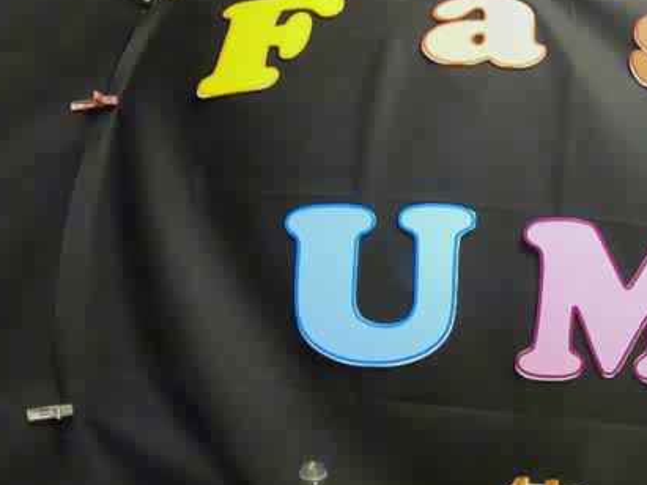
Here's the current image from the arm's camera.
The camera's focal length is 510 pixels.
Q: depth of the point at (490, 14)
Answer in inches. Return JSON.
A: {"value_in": 35.3}
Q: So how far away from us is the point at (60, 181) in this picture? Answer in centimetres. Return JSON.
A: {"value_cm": 97.9}
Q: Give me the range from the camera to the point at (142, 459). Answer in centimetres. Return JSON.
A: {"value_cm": 87.3}
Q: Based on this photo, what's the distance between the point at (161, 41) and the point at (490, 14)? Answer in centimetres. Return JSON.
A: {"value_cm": 74.8}
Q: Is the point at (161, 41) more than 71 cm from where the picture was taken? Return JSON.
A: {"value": true}
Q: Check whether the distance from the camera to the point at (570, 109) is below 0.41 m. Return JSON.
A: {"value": false}
